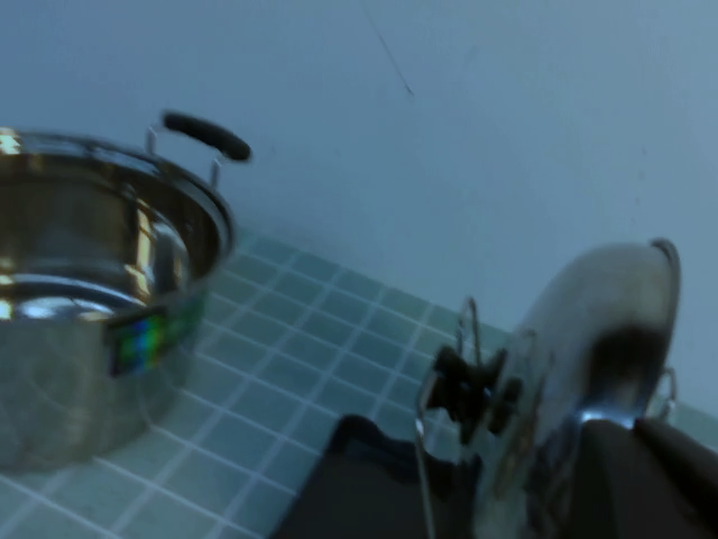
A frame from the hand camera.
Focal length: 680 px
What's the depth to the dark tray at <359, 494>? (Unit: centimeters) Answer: 45.0 centimeters
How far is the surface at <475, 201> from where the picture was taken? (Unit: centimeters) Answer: 61.8 centimeters
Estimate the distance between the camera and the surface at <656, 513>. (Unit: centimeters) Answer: 8.4 centimeters
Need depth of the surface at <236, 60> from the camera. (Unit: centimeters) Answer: 62.2 centimeters
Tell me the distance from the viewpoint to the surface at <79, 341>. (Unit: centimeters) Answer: 34.9 centimeters
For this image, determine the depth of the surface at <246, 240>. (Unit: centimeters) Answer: 67.2 centimeters
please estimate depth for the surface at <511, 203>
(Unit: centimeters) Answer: 60.7 centimeters
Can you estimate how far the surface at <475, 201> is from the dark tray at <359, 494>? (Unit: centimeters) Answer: 29.1 centimeters
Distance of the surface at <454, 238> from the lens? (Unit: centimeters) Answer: 64.2 centimeters
